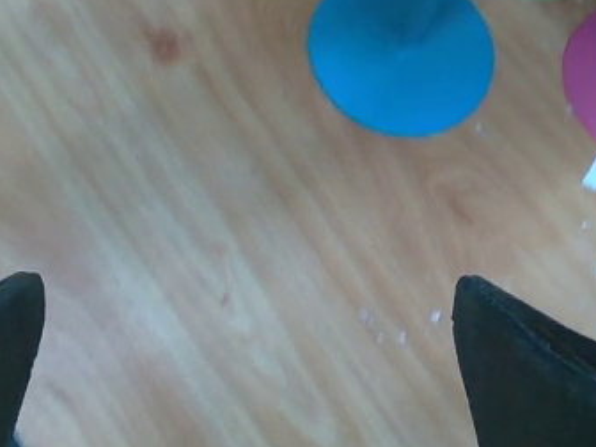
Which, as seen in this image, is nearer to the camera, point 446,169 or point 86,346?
point 86,346

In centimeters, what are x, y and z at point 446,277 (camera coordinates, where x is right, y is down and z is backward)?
(5.3, 1.9, -25.3)

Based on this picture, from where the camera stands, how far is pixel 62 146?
0.248 metres

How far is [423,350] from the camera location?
0.245 meters

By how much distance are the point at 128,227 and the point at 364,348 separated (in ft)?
0.305

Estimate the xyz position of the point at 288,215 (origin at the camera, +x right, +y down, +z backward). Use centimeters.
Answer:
(-0.4, -0.3, -25.1)

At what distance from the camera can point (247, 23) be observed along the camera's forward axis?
10.59 inches

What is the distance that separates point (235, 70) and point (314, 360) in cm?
11.3

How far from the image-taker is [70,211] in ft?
0.795

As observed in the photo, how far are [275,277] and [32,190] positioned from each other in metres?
0.092

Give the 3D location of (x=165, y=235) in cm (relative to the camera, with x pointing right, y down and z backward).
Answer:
(-4.7, 0.4, -24.4)

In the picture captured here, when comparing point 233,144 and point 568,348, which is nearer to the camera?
point 568,348

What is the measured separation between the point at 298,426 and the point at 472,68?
15.2 centimetres

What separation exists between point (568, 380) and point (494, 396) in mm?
32

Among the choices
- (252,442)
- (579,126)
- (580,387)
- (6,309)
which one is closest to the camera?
(580,387)

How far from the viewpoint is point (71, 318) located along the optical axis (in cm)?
23.3

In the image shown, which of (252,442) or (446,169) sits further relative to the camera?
(446,169)

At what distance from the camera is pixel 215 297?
0.241 m

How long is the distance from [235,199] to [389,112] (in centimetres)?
6.8

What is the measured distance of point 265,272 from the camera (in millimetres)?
245

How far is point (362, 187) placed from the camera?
258 mm

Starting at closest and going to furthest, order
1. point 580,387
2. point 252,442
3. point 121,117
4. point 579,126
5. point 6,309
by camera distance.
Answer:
point 580,387 → point 6,309 → point 252,442 → point 121,117 → point 579,126

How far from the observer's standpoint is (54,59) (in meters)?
0.256
